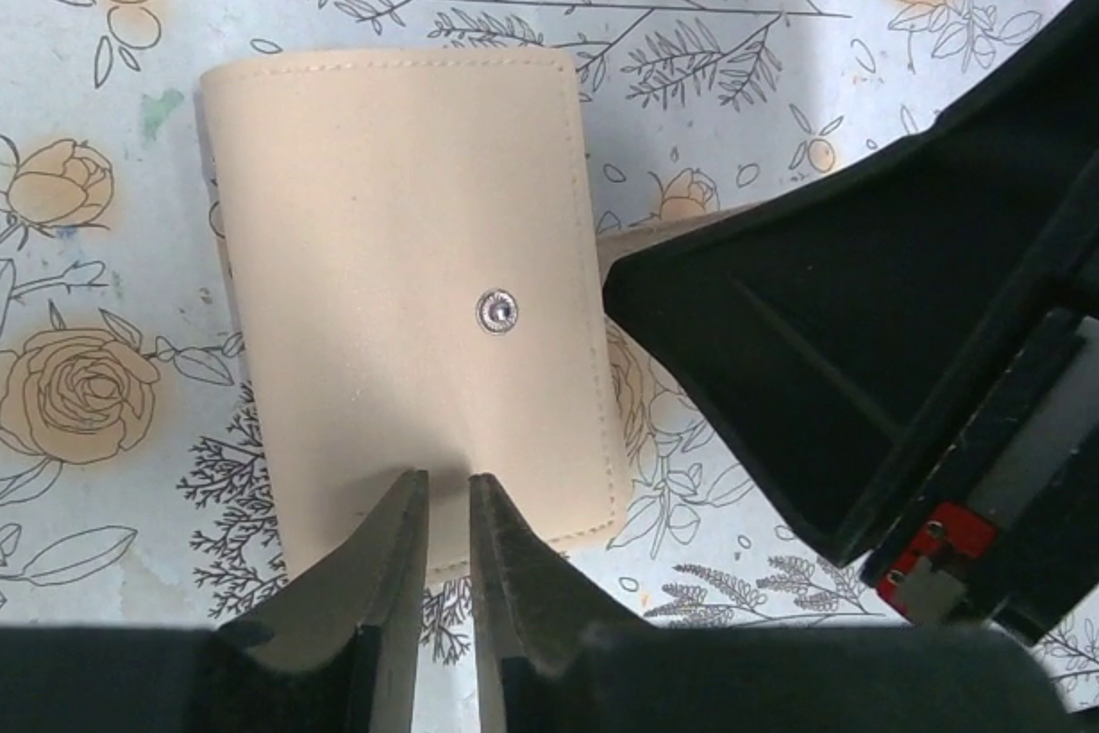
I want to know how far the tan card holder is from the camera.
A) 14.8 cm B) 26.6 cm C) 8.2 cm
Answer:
A)
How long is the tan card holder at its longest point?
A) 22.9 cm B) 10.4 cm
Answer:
B)
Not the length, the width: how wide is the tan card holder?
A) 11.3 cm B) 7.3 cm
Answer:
B)
